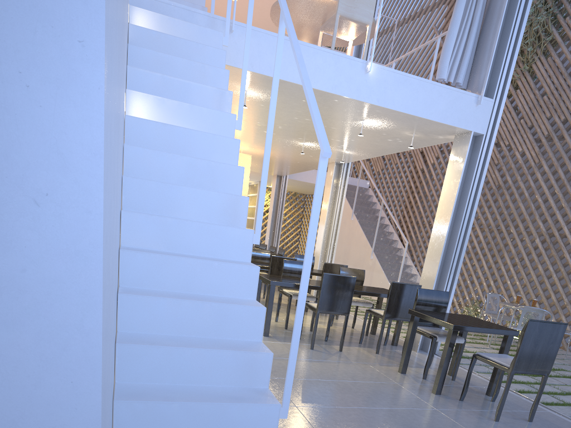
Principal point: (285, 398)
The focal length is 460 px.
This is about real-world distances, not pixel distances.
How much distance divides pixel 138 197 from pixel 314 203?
0.64 metres

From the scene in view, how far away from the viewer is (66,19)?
376mm

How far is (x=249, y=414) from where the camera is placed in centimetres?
105

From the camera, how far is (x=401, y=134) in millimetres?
2759

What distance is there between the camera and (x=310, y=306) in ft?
8.40

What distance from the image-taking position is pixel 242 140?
147 inches

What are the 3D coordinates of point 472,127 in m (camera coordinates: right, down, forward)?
(1.00, -1.44, 2.44)

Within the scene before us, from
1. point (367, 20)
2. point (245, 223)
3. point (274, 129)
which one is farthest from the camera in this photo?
point (274, 129)

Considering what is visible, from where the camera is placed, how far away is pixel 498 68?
239cm

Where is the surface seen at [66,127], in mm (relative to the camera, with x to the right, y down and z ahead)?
(-192, -238, 402)

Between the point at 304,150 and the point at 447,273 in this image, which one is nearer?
the point at 447,273

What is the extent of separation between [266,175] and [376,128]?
5.90ft

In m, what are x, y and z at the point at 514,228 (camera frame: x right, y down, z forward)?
(2.13, -1.58, 4.27)

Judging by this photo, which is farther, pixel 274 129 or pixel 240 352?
pixel 274 129

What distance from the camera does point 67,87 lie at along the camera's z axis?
0.39m

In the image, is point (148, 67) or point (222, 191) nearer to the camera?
point (222, 191)

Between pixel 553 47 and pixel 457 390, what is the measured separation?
3829 mm

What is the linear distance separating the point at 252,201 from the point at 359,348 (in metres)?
5.39

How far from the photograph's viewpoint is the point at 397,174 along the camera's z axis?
18.9ft

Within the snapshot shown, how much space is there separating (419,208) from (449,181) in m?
3.03

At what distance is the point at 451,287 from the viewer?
2784mm

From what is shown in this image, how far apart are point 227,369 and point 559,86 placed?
14.7ft

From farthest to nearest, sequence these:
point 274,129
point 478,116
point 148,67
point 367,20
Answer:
point 274,129, point 478,116, point 367,20, point 148,67
